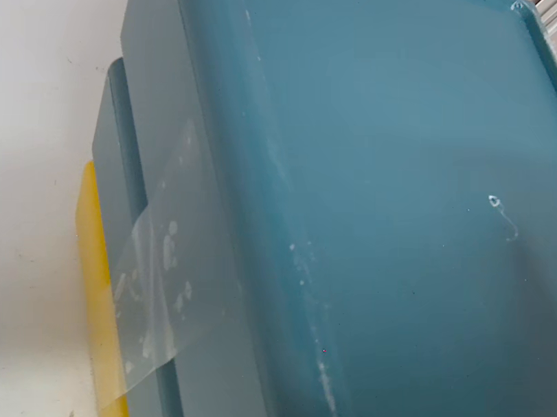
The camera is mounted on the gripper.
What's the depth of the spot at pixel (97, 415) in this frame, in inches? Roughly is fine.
Its depth is about 11in.
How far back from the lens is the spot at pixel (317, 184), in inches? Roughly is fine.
I'd estimate 5in.
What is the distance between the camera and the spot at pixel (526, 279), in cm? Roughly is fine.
14cm, roughly.
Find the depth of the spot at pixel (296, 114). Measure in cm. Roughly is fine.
Its depth is about 13cm.
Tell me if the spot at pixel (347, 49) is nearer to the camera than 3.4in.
No
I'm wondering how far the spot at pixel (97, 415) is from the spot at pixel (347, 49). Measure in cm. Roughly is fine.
Best guess: 24cm.
